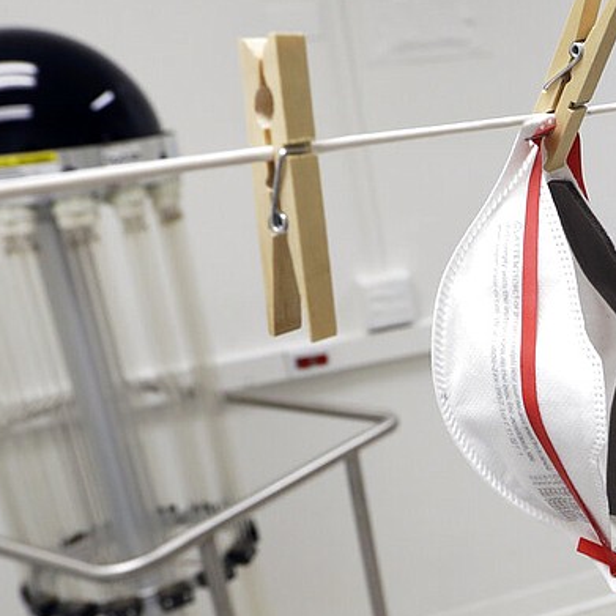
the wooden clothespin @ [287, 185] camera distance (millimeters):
257
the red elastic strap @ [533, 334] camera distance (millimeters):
270
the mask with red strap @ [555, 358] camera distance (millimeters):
268
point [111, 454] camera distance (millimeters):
537
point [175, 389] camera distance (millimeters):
592
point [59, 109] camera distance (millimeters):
456
